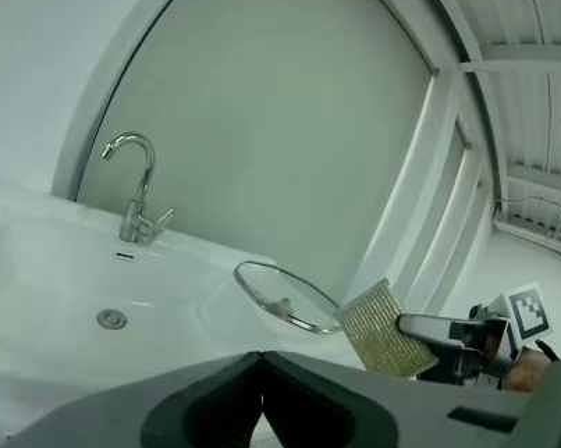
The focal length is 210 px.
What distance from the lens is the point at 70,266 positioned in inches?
13.69

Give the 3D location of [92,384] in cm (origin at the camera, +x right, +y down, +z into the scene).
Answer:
(-32.4, 27.4, 21.6)

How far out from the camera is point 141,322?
410mm

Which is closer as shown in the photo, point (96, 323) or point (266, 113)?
point (96, 323)

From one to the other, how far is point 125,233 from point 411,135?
180.5cm

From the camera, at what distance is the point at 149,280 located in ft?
1.580

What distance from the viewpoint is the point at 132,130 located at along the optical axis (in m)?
0.599

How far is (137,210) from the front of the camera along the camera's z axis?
47.9 cm

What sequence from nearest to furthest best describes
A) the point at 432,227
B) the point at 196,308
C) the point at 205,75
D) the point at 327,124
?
the point at 196,308
the point at 205,75
the point at 327,124
the point at 432,227

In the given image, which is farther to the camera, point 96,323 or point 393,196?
point 393,196

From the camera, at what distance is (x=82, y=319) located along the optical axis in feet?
1.036

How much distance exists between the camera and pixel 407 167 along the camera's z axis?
1437 mm

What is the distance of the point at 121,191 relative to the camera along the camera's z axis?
2.031 feet

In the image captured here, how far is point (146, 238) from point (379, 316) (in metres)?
0.593

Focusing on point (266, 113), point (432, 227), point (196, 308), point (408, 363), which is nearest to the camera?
point (408, 363)

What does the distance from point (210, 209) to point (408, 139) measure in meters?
1.466

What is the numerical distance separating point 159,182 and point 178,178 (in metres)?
0.073

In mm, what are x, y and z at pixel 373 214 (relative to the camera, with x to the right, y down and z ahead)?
(625, -69, 1380)

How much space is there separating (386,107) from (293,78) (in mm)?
705

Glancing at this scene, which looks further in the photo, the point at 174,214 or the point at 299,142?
the point at 299,142

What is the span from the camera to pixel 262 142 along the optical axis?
86.0 centimetres

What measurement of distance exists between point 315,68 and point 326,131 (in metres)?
0.306

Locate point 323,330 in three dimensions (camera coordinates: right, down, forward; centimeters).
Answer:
(9.5, 22.1, 40.6)
